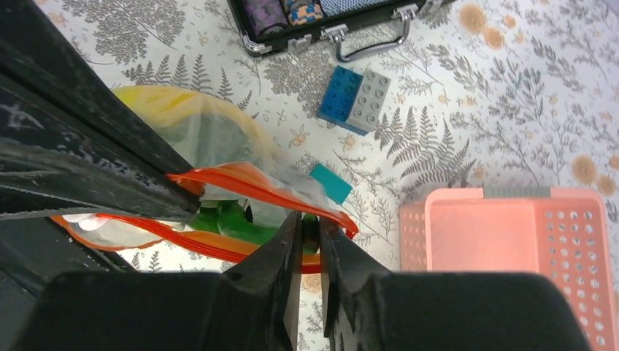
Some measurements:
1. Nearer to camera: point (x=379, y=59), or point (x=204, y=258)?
Point (x=204, y=258)
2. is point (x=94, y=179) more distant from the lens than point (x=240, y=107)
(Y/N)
N
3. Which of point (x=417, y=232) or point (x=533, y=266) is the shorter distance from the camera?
Point (x=417, y=232)
